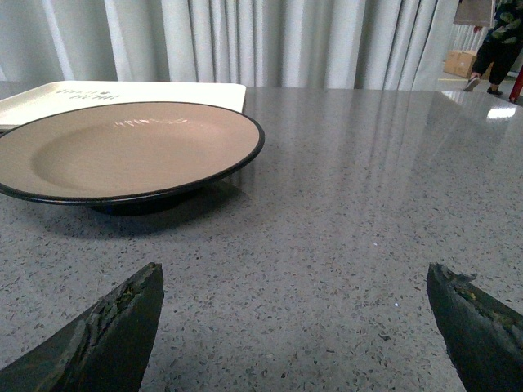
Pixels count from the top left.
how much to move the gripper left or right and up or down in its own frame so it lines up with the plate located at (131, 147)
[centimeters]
Left 13.8 centimeters, down 4.7 centimeters
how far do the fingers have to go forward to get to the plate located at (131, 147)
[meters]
About 0.230 meters
